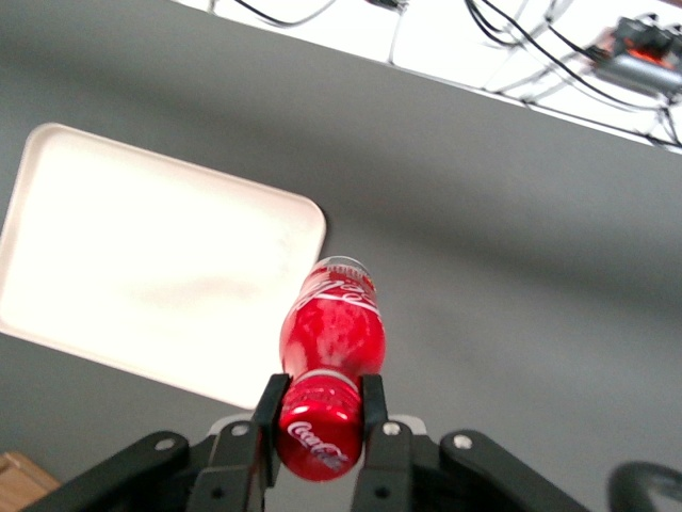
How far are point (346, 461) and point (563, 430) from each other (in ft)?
1.683

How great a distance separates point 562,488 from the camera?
1.706ft

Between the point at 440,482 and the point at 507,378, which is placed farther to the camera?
the point at 507,378

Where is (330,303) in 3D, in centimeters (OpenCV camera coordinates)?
(-0.6, 2.0, 17.3)

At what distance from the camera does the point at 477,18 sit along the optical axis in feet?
1.689

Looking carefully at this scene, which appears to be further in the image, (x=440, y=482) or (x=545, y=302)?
(x=545, y=302)

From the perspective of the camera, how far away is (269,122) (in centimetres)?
51.2

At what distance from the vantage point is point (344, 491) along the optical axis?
51.9 centimetres

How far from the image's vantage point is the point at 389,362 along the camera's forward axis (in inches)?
20.34

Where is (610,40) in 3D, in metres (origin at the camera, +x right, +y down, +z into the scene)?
(0.334, -0.274, 0.514)

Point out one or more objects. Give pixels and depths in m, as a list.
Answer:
- bottle (334, 336): 0.158 m

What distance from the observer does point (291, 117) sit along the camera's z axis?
0.512m

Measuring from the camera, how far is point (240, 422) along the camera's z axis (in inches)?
4.43

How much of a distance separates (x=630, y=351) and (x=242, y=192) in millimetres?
531

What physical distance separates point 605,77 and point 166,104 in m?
0.555

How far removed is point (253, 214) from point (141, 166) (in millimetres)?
154

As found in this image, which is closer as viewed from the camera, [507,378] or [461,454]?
[461,454]

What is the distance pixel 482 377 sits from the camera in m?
0.517
